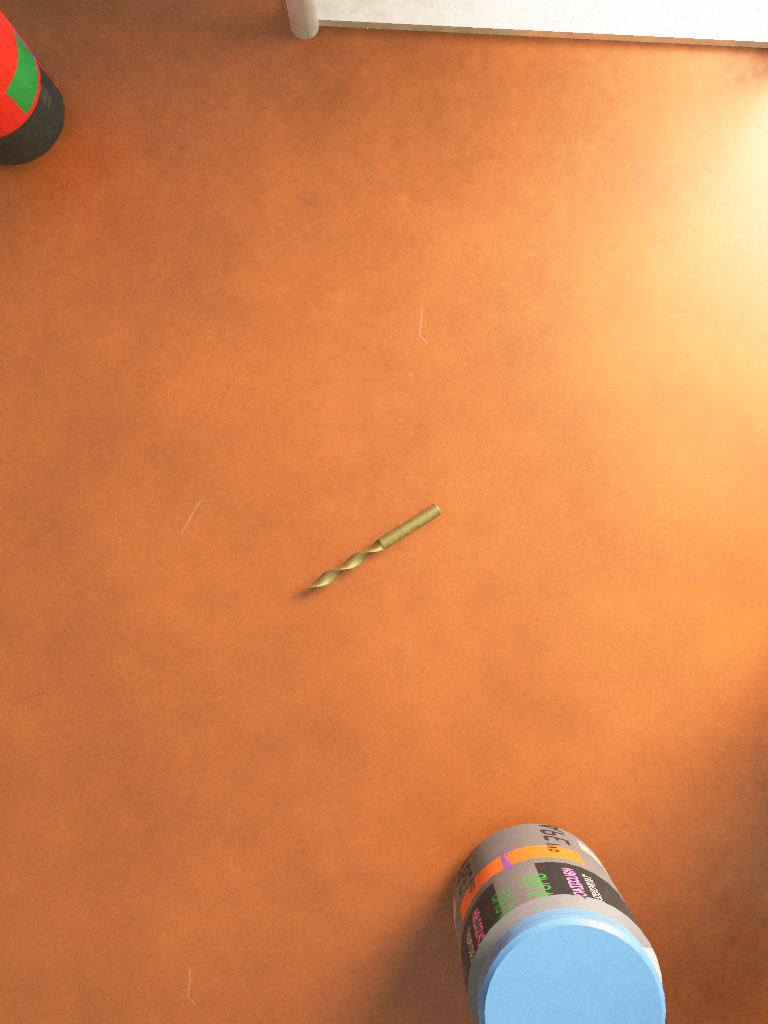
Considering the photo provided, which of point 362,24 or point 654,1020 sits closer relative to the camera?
point 654,1020

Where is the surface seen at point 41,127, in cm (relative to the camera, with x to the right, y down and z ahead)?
(-16.4, -18.4, 54.6)

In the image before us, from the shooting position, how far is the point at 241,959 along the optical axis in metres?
0.575

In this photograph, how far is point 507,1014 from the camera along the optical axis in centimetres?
44.5

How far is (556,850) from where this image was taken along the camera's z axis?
1.723ft

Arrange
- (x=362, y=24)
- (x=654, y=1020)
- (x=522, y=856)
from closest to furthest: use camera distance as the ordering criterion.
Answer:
(x=654, y=1020) < (x=522, y=856) < (x=362, y=24)

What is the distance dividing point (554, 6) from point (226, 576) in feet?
1.071

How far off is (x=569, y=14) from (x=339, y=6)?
114mm

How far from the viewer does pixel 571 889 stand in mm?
471

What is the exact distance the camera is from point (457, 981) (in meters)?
0.575

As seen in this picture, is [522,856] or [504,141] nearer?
[522,856]

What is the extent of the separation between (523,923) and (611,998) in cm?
4.3

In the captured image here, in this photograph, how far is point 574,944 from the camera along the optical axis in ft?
1.460

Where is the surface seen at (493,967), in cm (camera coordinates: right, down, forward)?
(4.3, 17.8, 44.6)

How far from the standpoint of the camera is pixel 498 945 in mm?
454

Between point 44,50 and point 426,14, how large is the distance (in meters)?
0.192

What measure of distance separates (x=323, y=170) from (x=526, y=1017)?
0.399 m

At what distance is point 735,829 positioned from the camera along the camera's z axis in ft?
1.885

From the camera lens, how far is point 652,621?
0.574 m

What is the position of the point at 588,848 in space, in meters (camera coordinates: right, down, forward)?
(0.101, 0.166, 0.562)

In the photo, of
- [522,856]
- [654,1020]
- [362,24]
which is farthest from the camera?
[362,24]

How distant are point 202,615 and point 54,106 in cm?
25.8
